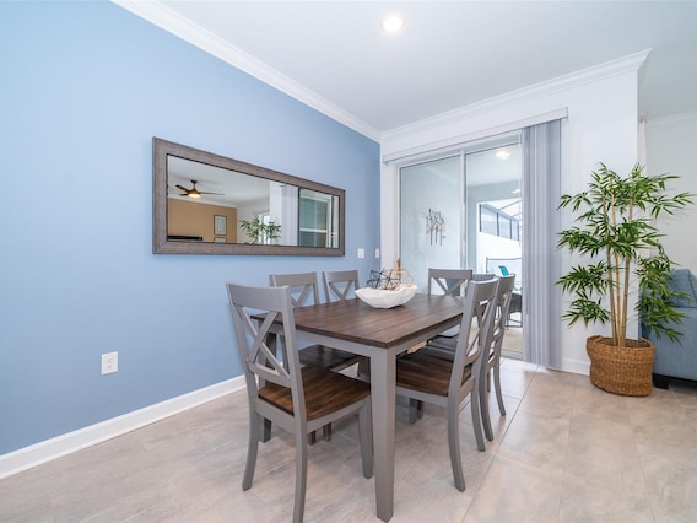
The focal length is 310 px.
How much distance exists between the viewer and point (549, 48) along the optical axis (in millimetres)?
2418

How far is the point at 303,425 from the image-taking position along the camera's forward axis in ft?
3.70

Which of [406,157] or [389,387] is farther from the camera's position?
[406,157]

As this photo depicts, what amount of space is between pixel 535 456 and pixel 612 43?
9.61 ft

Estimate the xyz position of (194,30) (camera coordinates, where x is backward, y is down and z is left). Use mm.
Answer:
(-2122, -1595, 1066)

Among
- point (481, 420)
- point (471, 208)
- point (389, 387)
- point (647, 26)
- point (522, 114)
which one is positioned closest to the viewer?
point (389, 387)

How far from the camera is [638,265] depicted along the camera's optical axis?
253 centimetres

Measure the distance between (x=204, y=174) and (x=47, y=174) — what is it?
2.77ft

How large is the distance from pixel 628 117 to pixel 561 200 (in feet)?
2.56

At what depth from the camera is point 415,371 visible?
1617 mm

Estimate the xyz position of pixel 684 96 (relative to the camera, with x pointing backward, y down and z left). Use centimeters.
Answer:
(-321, -168, -340)

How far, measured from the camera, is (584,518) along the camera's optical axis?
1208mm

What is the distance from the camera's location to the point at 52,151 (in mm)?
1571

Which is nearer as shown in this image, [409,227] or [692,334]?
[692,334]

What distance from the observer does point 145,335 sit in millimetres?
1911

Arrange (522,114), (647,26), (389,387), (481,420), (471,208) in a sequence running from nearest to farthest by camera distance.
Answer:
(389,387) < (481,420) < (647,26) < (522,114) < (471,208)

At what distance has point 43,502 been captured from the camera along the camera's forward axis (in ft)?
4.21

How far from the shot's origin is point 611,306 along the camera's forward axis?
238cm

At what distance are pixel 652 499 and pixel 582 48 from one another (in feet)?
9.52

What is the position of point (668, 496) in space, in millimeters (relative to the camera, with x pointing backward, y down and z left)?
(-1321, 981, -1333)

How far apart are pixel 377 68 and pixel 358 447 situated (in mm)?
2811

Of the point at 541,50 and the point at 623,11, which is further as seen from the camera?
the point at 541,50

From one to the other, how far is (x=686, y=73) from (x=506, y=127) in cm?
152
